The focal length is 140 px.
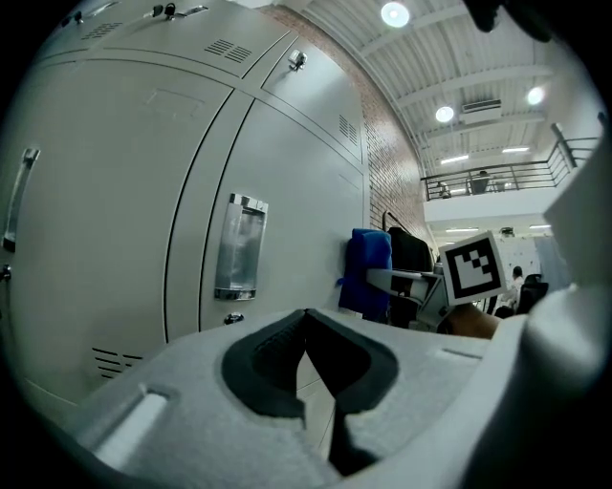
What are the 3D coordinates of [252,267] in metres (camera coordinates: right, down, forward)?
(-0.057, 0.027, 0.146)

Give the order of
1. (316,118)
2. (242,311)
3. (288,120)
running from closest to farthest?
(242,311) → (288,120) → (316,118)

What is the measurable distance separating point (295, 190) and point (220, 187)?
9.2cm

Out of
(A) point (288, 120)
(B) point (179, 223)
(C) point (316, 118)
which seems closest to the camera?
(B) point (179, 223)

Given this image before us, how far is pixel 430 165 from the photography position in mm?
3461

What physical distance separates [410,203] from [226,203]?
3133 mm

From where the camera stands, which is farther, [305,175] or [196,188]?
[305,175]

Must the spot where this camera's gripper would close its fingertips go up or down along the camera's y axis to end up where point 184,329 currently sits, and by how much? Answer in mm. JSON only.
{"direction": "down", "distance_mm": 29}

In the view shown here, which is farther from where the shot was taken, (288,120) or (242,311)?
(288,120)

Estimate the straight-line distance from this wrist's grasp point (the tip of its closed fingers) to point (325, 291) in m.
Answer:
0.108

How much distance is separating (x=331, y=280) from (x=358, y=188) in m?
0.197

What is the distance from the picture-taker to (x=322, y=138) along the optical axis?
0.732 feet

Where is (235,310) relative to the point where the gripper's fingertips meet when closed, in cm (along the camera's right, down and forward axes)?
(-8.1, 1.8, 2.1)

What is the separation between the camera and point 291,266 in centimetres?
17.6

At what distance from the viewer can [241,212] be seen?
0.458 feet

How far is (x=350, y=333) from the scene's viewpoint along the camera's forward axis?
0.070m

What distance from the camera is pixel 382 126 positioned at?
1812 millimetres

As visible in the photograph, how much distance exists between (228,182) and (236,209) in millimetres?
29

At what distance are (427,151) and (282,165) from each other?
5.601 metres

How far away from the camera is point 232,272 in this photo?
13.3 cm

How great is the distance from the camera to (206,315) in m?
0.113

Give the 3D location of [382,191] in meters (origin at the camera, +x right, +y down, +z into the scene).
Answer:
(0.842, -0.561, 1.439)

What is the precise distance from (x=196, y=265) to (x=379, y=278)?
225mm

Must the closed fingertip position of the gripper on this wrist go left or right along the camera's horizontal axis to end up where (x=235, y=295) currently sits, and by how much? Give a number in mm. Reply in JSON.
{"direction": "left", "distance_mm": 80}

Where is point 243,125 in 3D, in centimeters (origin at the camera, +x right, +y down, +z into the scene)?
(-7.6, -14.0, 13.7)

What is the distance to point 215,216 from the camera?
4.86 inches
